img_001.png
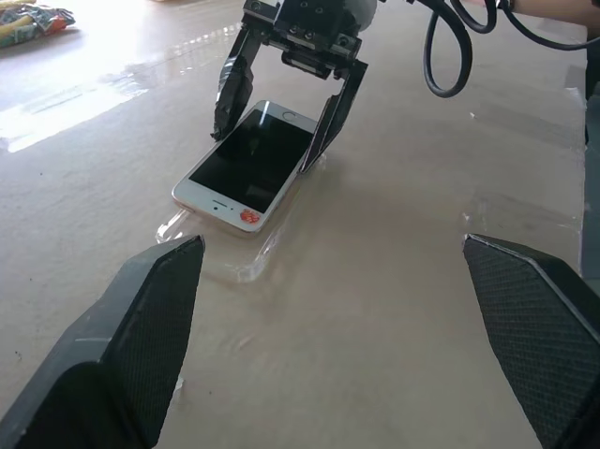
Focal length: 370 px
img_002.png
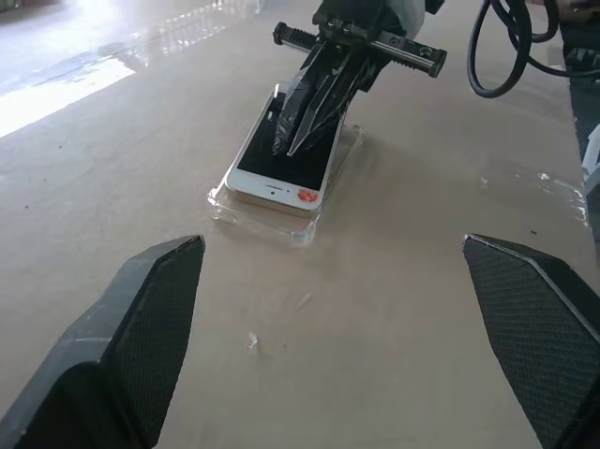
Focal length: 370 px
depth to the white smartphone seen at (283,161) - 22.1 cm
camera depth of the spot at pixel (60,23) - 31.4 cm
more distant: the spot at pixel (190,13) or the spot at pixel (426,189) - the spot at pixel (190,13)
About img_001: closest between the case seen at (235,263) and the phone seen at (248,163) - the case
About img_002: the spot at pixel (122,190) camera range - 19.8 cm
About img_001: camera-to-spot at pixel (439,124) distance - 31.2 cm
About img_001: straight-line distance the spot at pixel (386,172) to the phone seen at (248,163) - 9.5 cm
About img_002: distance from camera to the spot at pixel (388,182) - 23.3 cm
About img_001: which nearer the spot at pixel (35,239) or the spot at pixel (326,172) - the spot at pixel (35,239)
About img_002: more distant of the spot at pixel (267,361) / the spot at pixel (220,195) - the spot at pixel (220,195)
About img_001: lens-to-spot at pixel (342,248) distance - 20.5 cm
